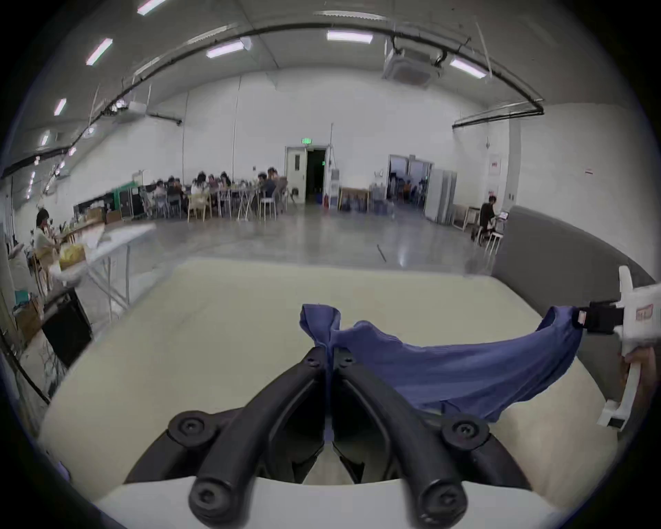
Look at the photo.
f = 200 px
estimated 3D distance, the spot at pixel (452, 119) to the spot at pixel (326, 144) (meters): 5.0
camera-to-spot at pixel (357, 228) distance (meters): 4.2
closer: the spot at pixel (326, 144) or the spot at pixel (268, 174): spot at pixel (268, 174)
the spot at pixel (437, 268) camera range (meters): 2.4
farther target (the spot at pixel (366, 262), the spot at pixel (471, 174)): spot at pixel (471, 174)
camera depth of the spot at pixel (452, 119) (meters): 5.1
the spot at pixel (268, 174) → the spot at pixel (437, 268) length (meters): 4.8
